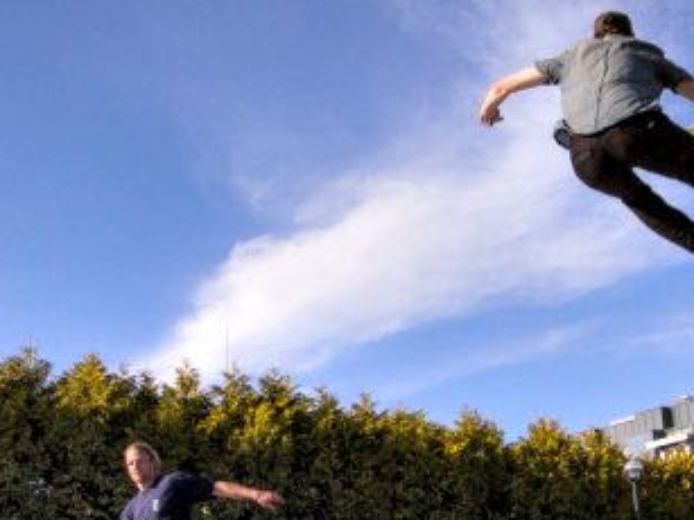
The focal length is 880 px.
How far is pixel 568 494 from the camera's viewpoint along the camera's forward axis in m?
17.3

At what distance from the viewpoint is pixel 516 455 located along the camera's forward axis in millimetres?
16904

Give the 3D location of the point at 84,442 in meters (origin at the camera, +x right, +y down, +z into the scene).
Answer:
(-3.89, 2.71, 12.66)

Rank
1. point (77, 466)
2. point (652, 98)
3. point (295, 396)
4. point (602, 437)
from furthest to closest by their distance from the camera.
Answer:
1. point (602, 437)
2. point (295, 396)
3. point (77, 466)
4. point (652, 98)

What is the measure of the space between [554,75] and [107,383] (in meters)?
10.7

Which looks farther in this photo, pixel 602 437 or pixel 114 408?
pixel 602 437

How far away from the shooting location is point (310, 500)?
575 inches

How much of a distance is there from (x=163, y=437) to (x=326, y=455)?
2.94 meters

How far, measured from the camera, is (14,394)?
40.6 feet

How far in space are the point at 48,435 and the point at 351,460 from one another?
5.26 metres

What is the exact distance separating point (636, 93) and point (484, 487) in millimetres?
13622

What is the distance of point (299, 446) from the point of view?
48.3ft

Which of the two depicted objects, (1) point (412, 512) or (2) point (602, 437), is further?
(2) point (602, 437)

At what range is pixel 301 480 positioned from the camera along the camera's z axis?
14667 millimetres

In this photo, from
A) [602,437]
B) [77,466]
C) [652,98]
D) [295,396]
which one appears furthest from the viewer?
[602,437]

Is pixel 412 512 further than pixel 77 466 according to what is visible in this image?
Yes

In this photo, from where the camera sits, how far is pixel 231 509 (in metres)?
13.6

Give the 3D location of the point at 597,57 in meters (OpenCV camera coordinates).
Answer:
(1.06, -0.85, 3.88)

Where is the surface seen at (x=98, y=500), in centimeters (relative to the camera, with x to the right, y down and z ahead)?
(-373, 361, 1269)

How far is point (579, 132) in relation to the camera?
3834mm

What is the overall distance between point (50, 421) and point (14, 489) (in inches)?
43.2

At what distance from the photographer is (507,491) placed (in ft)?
54.6

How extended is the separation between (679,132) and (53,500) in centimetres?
1090
